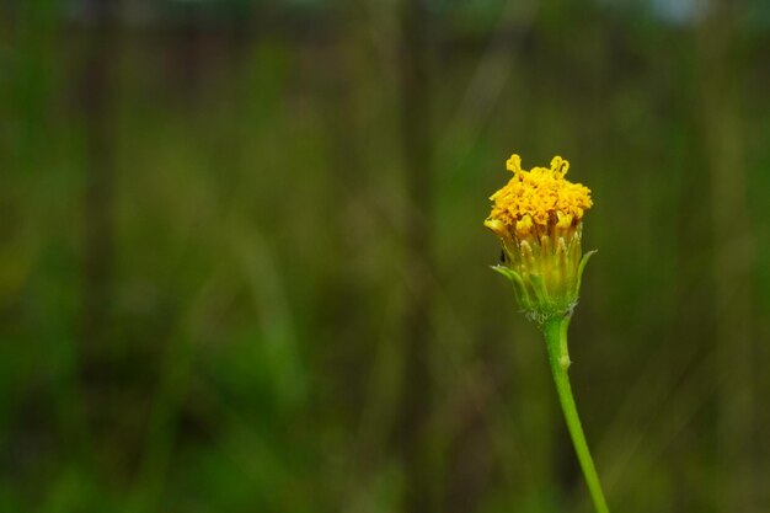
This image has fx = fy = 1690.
1. Say whether the spot at <565, 197> is located less than 0.26 m from the camera that shot this. Answer yes or no.
yes
2. Need depth of the flower head seen at <541, 236> from the camera. Answer in metres. A rough figure will do.
0.13 m
3. At what distance from the camera does the spot at <551, 297> appear? Answer in metres. A rough figure will do.
0.13 m
4. What's the camera depth reading for the yellow floret seen at <538, 199>? Answer in metres. A rough figure will do.
0.14 m
